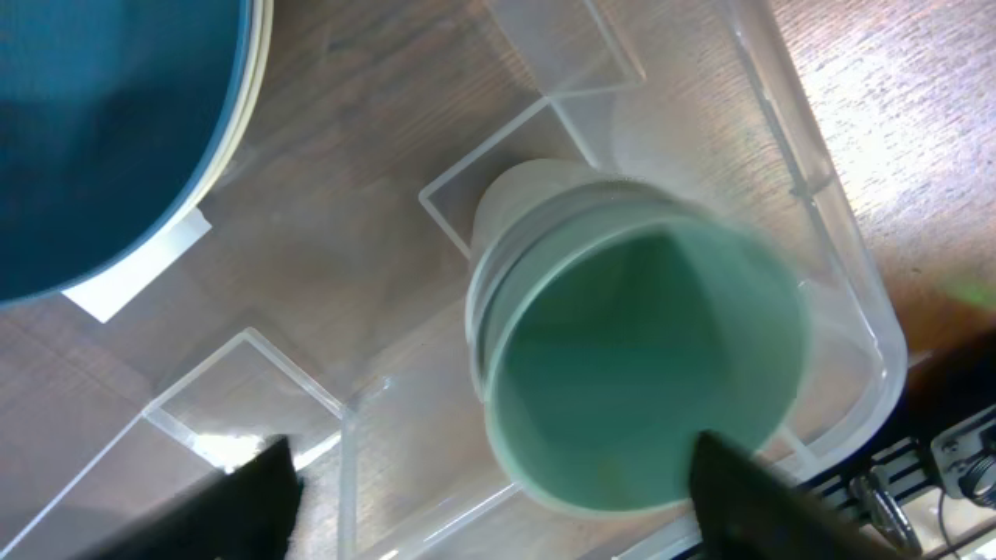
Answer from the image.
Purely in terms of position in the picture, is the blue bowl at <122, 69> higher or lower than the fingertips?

higher

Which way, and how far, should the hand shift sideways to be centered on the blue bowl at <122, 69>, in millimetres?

left: 124 millimetres

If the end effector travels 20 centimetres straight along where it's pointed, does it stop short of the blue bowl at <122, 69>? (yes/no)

no

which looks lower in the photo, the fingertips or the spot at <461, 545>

the spot at <461, 545>

